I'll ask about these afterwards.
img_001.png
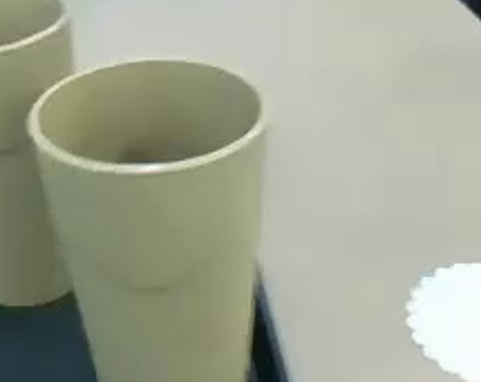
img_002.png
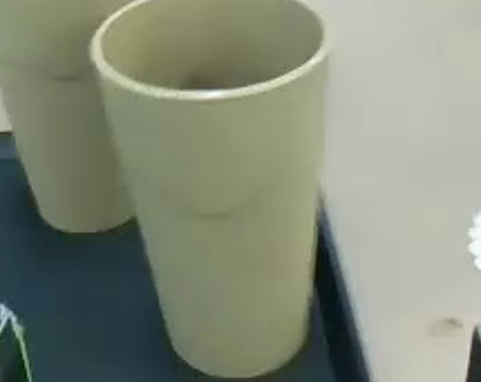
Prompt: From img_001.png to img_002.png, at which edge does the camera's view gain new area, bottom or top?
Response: bottom

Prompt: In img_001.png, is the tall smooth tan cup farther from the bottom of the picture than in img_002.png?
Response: no

